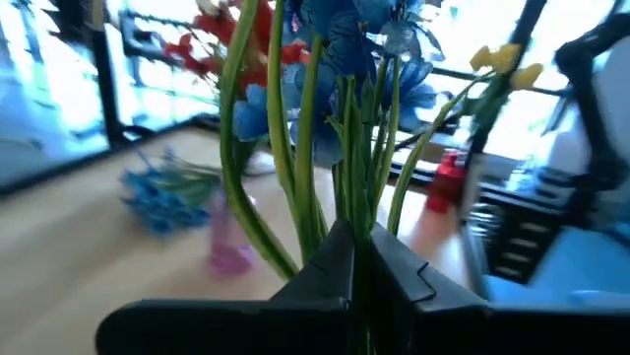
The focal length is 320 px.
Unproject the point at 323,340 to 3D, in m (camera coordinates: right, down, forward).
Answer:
(0.001, 0.018, 0.036)

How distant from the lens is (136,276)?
39.4cm

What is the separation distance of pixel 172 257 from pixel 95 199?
0.198 m

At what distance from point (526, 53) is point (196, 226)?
2.138 ft

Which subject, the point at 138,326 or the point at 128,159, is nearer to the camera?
the point at 138,326

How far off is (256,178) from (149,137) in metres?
0.299

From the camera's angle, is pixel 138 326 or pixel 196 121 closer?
pixel 138 326

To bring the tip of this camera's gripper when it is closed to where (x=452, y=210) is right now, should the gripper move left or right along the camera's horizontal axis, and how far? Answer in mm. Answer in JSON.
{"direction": "right", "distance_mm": 274}

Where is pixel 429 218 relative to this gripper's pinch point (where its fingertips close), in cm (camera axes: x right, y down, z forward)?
(21.0, 5.3, 51.7)

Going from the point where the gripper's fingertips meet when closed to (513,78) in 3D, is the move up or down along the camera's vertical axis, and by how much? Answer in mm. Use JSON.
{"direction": "up", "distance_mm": 187}

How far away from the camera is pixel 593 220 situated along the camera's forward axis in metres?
0.679

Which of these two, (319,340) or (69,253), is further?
(69,253)

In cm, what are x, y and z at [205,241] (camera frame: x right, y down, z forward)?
(-16.6, 8.8, 46.8)

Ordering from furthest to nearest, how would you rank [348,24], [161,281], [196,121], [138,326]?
[196,121] > [161,281] > [348,24] > [138,326]

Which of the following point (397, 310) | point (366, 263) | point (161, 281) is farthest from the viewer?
point (161, 281)

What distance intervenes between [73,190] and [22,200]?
0.064 metres

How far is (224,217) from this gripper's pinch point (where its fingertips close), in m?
0.331

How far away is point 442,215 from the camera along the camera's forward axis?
2.124 feet

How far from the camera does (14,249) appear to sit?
40.0cm

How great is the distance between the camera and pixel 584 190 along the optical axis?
2.175 ft

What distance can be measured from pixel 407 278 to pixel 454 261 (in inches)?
20.06

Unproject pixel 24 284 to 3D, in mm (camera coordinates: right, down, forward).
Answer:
(-335, 117, 360)

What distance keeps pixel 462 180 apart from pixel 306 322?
0.718 m

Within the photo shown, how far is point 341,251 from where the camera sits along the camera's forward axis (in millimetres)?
81

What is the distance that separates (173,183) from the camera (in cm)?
52.9

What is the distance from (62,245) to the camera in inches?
16.47

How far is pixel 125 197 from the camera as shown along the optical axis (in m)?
0.526
